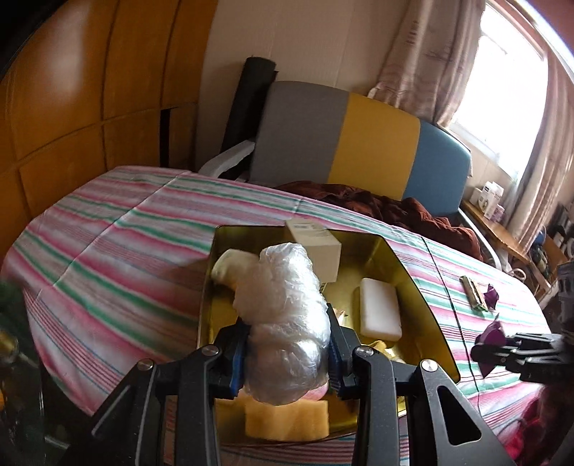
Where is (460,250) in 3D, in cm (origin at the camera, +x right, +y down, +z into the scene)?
(59.1, -0.1, 56.9)

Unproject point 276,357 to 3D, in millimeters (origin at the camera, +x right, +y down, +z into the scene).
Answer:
(-3, 41, 76)

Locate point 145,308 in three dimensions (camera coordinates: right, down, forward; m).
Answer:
(-0.177, 0.074, 0.232)

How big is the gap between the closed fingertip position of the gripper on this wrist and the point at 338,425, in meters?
0.159

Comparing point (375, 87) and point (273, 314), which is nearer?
point (273, 314)

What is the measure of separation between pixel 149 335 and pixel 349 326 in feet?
0.824

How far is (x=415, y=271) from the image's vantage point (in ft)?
1.286

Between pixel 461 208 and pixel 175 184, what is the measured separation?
1567mm

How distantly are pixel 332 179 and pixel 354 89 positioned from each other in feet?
1.946

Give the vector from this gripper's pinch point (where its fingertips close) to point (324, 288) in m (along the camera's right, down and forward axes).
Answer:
(0.056, 0.020, 0.181)

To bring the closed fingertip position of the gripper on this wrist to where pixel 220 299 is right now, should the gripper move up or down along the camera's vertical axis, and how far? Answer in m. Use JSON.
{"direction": "down", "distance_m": 0.028}

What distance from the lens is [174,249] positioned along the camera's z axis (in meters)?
0.323

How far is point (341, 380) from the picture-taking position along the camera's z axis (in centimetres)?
6.7

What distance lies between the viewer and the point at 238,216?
0.425m

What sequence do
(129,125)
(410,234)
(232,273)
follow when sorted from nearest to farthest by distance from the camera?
(232,273) < (410,234) < (129,125)

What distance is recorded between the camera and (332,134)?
2.921ft

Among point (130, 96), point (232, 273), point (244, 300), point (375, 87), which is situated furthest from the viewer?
point (375, 87)

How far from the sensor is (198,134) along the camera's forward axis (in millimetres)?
1239

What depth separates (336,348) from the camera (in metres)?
0.079

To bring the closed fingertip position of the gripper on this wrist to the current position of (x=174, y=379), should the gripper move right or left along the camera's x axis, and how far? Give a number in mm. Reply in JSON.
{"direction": "left", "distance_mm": 39}

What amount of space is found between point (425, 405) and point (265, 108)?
1123 mm

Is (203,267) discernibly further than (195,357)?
Yes

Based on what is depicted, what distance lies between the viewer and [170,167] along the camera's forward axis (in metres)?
1.043

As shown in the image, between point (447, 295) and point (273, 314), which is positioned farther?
point (447, 295)

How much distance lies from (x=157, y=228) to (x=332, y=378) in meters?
0.386

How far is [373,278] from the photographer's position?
0.351m
